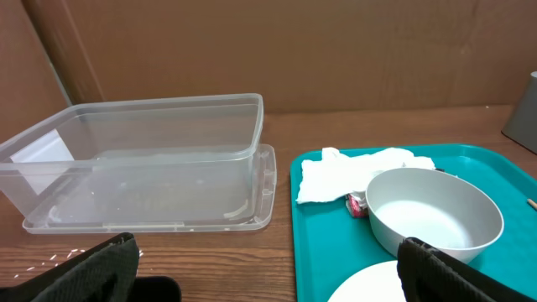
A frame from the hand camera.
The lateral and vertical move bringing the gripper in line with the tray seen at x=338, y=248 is 7 cm to the right and 15 cm down.
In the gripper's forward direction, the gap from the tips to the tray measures 14 cm.
